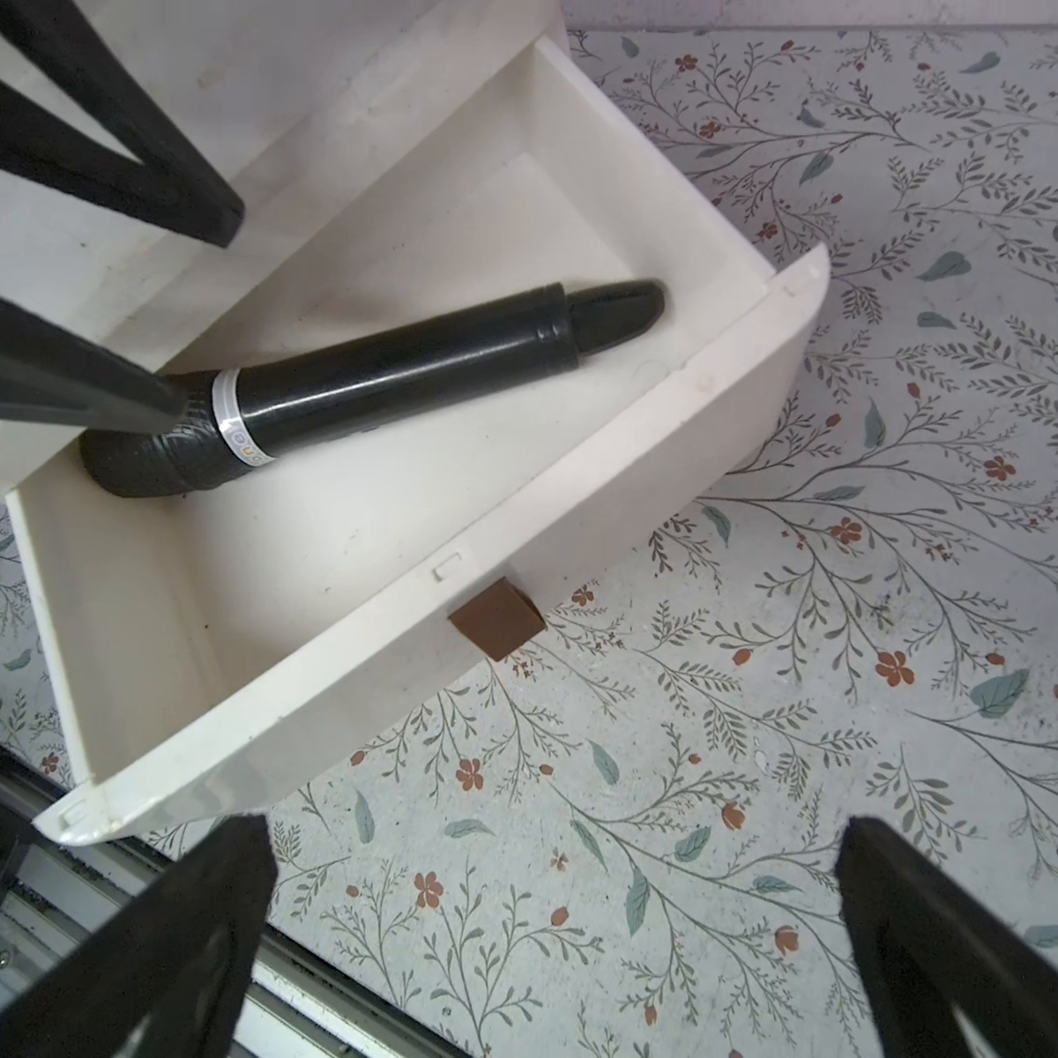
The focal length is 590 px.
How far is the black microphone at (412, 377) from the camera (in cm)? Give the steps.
Actual size ≈ 23.1 cm
Opposite edges: (82, 459), (657, 318)
Apparent size = √((657 - 82)² + (459 - 318)²) = 592 px
Depth = focal length · actual size / apparent size = 590 · 23.1 / 592 = 23.0 cm
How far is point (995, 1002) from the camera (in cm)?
6.4
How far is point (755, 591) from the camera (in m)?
0.355
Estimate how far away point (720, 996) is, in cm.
30.1
